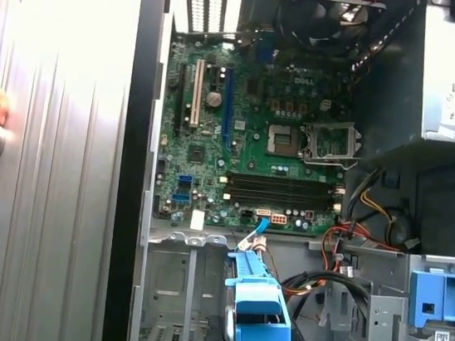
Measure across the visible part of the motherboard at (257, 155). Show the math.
True span ≈ 24.3 cm
Endpoints: (250, 226), (270, 37)
Span in the image = √((270 − 250)² + (226 − 37)²) = 190 px
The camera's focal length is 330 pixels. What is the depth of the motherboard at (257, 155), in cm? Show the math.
Distance from the camera = focal length × true span ÷ span in the image = 330 × 24.3 ÷ 190 = 42.2 cm
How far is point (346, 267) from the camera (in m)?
0.390
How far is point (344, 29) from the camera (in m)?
0.348
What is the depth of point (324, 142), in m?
0.430
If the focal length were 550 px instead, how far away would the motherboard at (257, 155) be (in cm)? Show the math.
Distance from the camera = focal length × true span ÷ span in the image = 550 × 24.3 ÷ 190 = 70.3 cm
